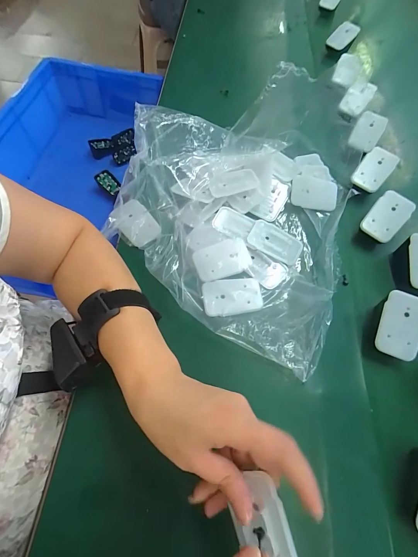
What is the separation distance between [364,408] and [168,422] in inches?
8.41

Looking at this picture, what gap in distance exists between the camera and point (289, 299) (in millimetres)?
319

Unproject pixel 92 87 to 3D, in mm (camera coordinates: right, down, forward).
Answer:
(-314, -514, 722)

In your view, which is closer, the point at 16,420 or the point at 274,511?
the point at 274,511

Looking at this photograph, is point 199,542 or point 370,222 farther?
point 370,222

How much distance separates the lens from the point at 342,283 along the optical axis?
1.087 feet

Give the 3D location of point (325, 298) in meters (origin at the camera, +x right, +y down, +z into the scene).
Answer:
(0.125, 0.021, 0.288)

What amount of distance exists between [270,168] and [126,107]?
0.590m

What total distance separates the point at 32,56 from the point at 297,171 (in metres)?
1.998

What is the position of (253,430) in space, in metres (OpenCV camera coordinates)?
(0.029, 0.098, 0.173)

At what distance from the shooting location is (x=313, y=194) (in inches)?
14.61

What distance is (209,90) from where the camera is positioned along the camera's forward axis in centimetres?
84.9

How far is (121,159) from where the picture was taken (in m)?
0.738

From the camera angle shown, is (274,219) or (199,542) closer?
(199,542)

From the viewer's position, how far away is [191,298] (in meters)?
0.312

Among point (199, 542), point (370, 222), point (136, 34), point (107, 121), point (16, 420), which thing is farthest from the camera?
point (136, 34)

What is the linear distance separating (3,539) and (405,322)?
0.457 metres

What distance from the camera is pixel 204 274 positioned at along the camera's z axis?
0.323 meters

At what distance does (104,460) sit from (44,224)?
0.227m

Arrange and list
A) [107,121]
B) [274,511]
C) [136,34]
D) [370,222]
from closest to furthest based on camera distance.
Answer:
[274,511], [370,222], [107,121], [136,34]

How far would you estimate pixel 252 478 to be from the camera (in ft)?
0.624

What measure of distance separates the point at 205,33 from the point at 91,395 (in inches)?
33.65

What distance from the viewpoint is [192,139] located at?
0.362 metres
